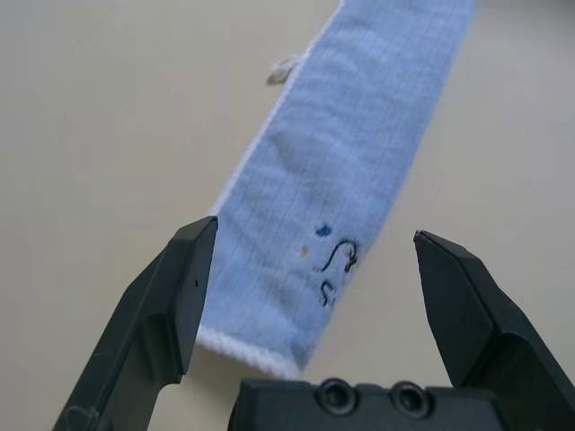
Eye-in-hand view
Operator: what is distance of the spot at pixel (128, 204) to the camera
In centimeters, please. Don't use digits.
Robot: twenty-seven centimetres
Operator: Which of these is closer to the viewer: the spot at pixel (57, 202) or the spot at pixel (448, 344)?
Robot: the spot at pixel (448, 344)
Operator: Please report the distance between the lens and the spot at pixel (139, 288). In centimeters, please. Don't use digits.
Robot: eight centimetres
